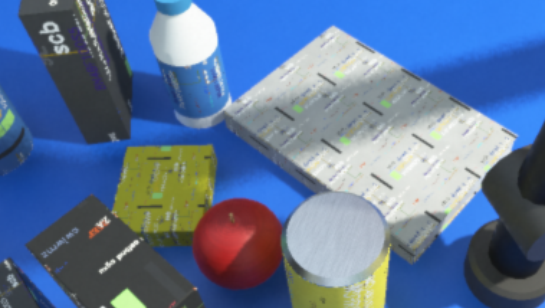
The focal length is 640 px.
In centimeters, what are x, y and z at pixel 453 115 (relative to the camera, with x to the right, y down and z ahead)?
(17.0, -3.6, 58.7)

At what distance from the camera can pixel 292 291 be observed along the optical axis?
45.8 centimetres

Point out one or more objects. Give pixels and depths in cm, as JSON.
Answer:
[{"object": "can", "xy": [337, 265], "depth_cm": 41.4}]

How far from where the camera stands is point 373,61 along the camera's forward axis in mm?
639

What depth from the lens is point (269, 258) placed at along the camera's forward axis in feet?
1.618

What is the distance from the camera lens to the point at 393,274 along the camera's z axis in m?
0.524

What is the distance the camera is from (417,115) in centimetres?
59.1

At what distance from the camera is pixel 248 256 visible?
485 millimetres

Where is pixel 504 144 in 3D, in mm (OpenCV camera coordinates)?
(210, -9, 561)

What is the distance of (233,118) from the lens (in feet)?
2.007

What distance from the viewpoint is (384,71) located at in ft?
2.065

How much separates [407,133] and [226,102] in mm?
180
